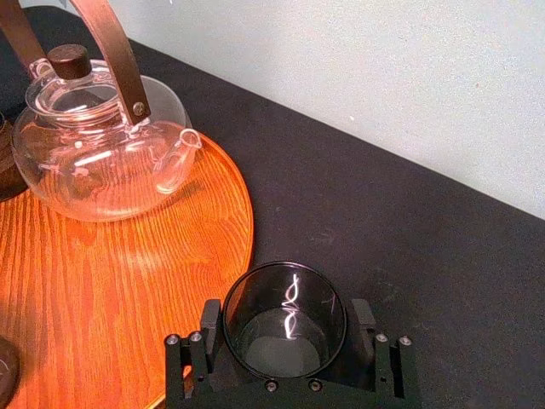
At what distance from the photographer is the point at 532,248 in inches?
10.48

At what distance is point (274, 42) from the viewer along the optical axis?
364 mm

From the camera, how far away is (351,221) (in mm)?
288

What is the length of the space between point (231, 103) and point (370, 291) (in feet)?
0.94

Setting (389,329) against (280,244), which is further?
(280,244)

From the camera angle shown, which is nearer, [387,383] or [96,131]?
[387,383]

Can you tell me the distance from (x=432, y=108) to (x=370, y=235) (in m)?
0.13

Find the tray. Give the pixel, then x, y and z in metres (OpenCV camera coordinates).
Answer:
[129,282], at (-0.108, 0.054, 0.249)

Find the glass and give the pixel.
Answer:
(285, 318)

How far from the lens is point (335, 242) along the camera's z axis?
27.3cm

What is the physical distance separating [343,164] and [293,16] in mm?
154

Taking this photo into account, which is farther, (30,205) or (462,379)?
(30,205)

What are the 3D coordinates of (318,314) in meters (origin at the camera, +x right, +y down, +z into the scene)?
(0.027, 0.063, 0.200)

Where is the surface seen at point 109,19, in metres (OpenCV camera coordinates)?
(-0.097, -0.112, 0.194)

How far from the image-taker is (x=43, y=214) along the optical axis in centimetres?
29.6

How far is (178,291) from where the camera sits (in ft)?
0.80

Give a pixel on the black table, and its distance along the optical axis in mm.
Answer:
(409, 231), 280 mm

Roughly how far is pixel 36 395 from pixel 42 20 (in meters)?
0.69

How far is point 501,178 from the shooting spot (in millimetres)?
295

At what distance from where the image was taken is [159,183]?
26.3cm
